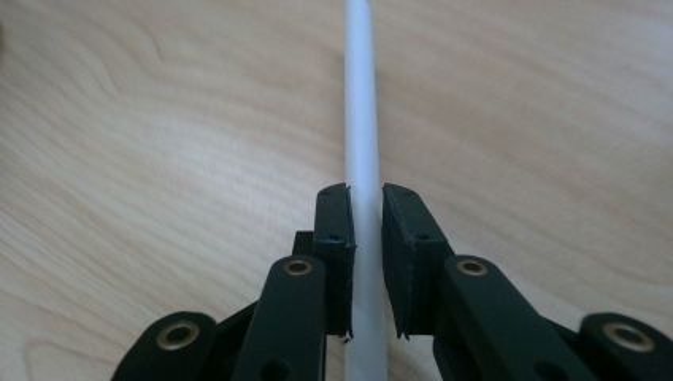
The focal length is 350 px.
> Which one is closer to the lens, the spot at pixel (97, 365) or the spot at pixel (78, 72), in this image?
the spot at pixel (97, 365)
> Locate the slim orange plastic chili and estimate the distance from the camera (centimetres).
No slim orange plastic chili in view, so I can't say.
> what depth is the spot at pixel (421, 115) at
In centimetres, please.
approx. 14.9 centimeters
